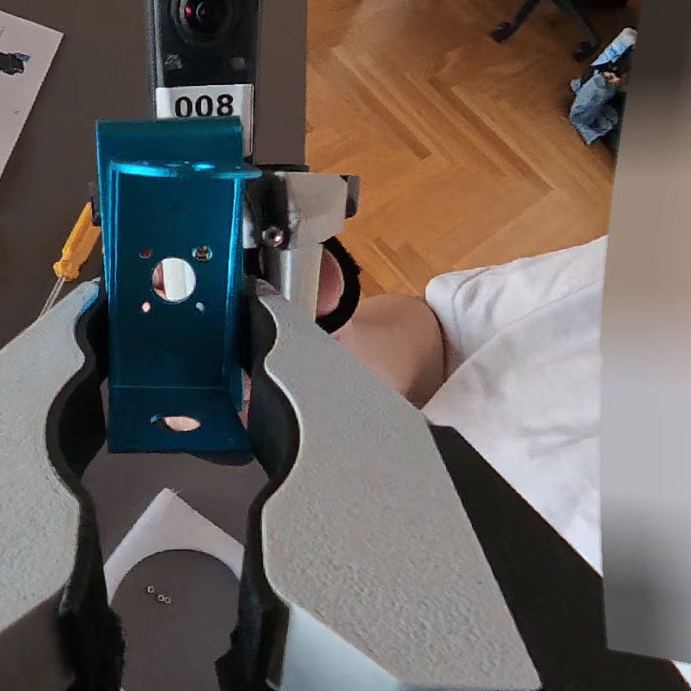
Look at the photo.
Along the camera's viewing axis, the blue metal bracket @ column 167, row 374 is 0.121 m out.
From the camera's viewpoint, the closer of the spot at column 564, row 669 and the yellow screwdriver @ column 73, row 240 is the spot at column 564, row 669.
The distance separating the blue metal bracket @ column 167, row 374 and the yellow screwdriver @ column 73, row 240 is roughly 0.379 m.
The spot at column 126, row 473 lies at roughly 0.414 m from the camera.
